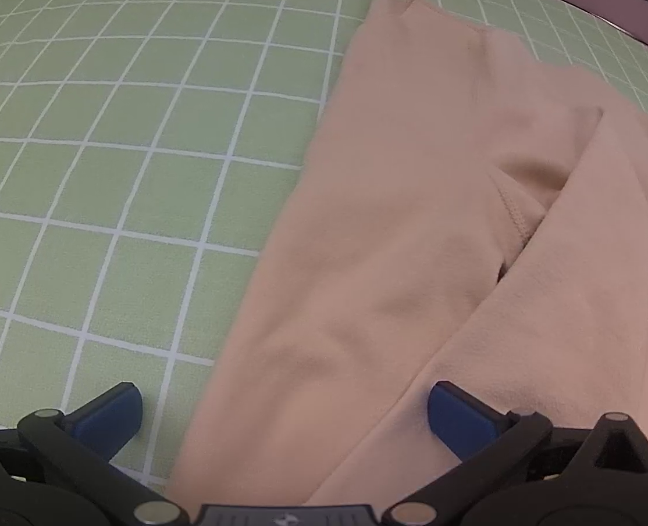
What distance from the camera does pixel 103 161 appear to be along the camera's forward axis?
0.184m

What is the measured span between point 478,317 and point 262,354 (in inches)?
3.00

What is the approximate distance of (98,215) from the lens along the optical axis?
0.171m

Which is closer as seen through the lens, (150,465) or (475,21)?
(150,465)

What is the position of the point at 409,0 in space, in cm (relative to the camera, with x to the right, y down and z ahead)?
(6.7, -19.4, 27.7)

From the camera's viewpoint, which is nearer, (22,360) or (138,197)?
(22,360)

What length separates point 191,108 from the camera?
0.204 metres

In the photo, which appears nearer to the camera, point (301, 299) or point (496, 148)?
point (301, 299)

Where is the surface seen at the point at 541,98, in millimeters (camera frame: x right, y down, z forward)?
(142, -107, 242)

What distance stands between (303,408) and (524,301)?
90 millimetres

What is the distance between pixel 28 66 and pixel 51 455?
0.853ft

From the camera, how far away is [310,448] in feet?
0.426

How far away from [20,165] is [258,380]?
0.165 meters

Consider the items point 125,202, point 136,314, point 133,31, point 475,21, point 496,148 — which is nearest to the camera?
point 136,314

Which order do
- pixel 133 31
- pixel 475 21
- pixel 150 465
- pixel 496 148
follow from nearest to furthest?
pixel 150 465
pixel 496 148
pixel 133 31
pixel 475 21

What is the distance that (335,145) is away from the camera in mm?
184

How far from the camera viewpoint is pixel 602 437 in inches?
2.96

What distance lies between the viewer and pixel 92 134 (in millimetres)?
190

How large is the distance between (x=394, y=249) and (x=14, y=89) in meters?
0.242

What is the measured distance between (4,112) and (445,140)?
245 mm

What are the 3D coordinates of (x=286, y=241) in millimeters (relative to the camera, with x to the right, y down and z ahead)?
(-13, -8, 156)

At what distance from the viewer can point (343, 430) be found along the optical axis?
13.3 centimetres

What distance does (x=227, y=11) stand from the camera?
24.7 centimetres
